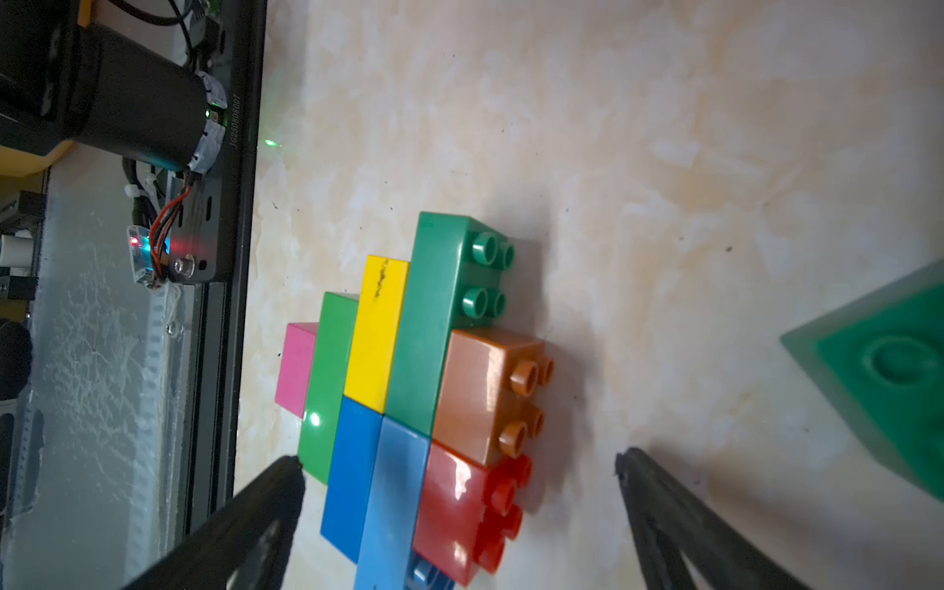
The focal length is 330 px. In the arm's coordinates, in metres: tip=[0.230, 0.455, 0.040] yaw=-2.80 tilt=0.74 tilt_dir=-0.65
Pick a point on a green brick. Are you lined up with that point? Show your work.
Green brick: pixel (450, 267)
Going straight down, the gripper lands at: (463, 474)
Error right in the image ≈ -0.001 m
Error up in the image ≈ 0.056 m
Image right, in the arm's axes = (cos(yaw), sin(yaw)) = (cos(-2.80), sin(-2.80)) = (-0.942, -0.335)
Image up, in the arm's axes = (-sin(yaw), cos(yaw)) = (0.335, -0.942)
Move = error right × image right + error up × image up = -0.001 × (-0.942, -0.335) + 0.056 × (0.335, -0.942) = (0.020, -0.052) m
Target = tip + move = (0.230, 0.455) + (0.020, -0.052) = (0.250, 0.403) m
Length of the move = √(0.020² + (-0.052)²) = 0.056 m
Lined up (within 0.02 m)? 0.056 ≥ 0.02, so no
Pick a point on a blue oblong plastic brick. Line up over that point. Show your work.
Blue oblong plastic brick: pixel (359, 421)
Going straight down, the gripper lands at: (463, 474)
Error right in the image ≈ -0.038 m
Error up in the image ≈ 0.010 m
Image right, in the arm's axes = (cos(yaw), sin(yaw)) = (cos(-2.80), sin(-2.80)) = (-0.942, -0.335)
Image up, in the arm's axes = (-sin(yaw), cos(yaw)) = (0.335, -0.942)
Move = error right × image right + error up × image up = -0.038 × (-0.942, -0.335) + 0.010 × (0.335, -0.942) = (0.039, 0.003) m
Target = tip + move = (0.230, 0.455) + (0.039, 0.003) = (0.269, 0.458) m
Length of the move = √(0.039² + 0.003²) = 0.039 m
Lined up before the move (within 0.02 m)? 0.039 ≥ 0.02, so no
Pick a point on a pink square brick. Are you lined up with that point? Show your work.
Pink square brick: pixel (296, 359)
Going straight down, the gripper lands at: (463, 474)
Error right in the image ≈ -0.072 m
Error up in the image ≈ 0.028 m
Image right, in the arm's axes = (cos(yaw), sin(yaw)) = (cos(-2.80), sin(-2.80)) = (-0.942, -0.335)
Image up, in the arm's axes = (-sin(yaw), cos(yaw)) = (0.335, -0.942)
Move = error right × image right + error up × image up = -0.072 × (-0.942, -0.335) + 0.028 × (0.335, -0.942) = (0.077, -0.002) m
Target = tip + move = (0.230, 0.455) + (0.077, -0.002) = (0.307, 0.453) m
Length of the move = √(0.077² + (-0.002)²) = 0.077 m
Lined up (within 0.02 m)? 0.077 ≥ 0.02, so no
